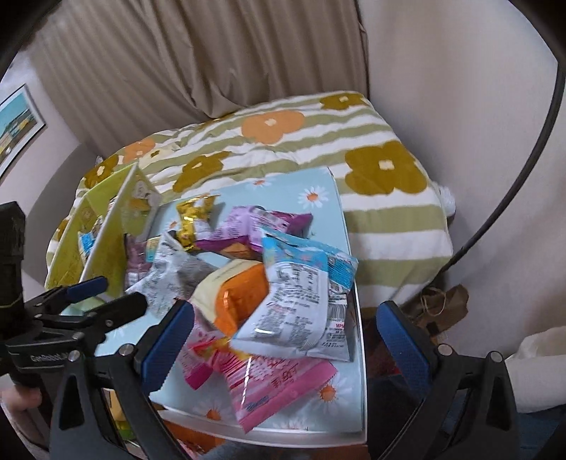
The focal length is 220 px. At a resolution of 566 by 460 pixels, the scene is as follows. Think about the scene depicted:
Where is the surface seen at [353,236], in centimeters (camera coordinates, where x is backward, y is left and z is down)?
(-53.9, -18.0, -1.0)

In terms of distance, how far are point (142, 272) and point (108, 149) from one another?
5.533 feet

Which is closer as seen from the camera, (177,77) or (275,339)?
(275,339)

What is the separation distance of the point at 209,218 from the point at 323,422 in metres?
0.38

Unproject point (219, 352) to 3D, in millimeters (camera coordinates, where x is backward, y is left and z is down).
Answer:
(-190, 63, 112)

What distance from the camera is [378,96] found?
960 mm

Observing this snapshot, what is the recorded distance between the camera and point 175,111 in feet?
3.74

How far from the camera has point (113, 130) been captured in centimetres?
109.9

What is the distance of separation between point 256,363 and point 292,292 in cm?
7.5

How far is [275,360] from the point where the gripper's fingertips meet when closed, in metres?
0.09

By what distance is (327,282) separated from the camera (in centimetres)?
19.1

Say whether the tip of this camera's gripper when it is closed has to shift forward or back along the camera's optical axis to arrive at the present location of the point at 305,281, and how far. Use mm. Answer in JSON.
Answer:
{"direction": "forward", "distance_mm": 51}

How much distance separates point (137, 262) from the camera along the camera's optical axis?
0.29m

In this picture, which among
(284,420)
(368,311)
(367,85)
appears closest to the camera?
(284,420)

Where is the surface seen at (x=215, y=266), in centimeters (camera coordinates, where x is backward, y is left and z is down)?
(-33.7, 10.9, 4.1)

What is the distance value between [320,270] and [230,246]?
0.13 metres

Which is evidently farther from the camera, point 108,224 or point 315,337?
point 108,224

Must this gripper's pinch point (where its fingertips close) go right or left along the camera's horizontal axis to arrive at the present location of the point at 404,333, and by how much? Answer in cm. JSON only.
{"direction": "right", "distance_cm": 5.5}

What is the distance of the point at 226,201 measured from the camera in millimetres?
419

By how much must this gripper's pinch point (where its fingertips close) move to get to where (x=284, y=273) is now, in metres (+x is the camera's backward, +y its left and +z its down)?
(-0.056, 0.000, -0.008)

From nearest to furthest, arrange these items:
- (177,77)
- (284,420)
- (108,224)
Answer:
(284,420), (108,224), (177,77)

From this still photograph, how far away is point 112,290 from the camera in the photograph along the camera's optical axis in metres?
0.29

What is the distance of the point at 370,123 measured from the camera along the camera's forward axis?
28.59 inches

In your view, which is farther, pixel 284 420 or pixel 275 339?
pixel 284 420

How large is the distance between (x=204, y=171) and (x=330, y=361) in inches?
31.56

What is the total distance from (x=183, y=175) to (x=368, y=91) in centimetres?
119.8

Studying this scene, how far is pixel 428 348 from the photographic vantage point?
6.7 cm
